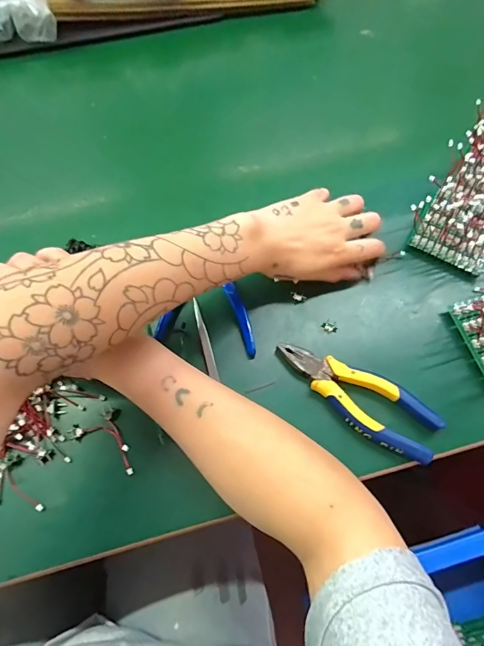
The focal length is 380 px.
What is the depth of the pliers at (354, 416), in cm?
34.6
